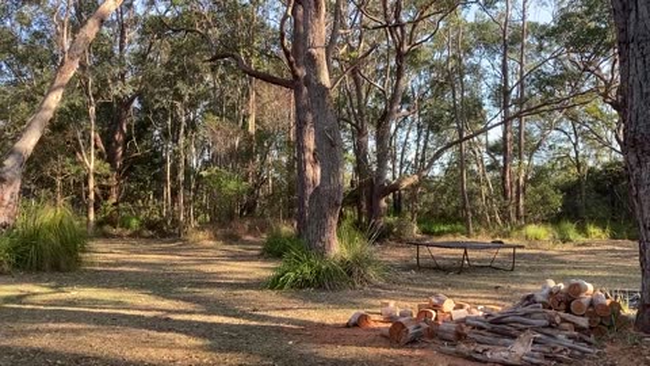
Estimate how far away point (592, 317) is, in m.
5.455
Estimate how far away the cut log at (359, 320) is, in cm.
607.4
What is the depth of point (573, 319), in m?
5.301
